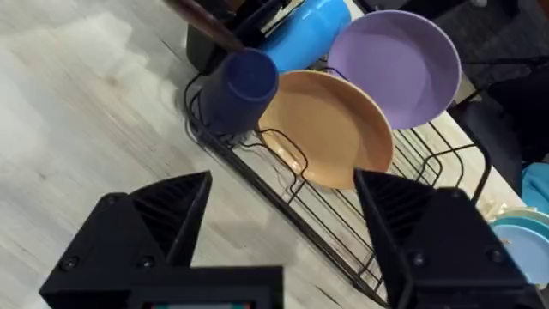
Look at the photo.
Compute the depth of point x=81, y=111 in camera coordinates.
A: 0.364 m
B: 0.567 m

A

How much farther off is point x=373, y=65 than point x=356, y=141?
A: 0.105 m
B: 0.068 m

B

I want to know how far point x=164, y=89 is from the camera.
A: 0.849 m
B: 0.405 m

B

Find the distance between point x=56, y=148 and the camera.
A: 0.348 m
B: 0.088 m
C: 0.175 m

A

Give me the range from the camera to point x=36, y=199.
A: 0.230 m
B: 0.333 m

B

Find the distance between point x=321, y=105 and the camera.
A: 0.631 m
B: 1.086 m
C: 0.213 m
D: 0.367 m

D

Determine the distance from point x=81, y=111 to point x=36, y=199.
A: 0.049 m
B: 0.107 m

B

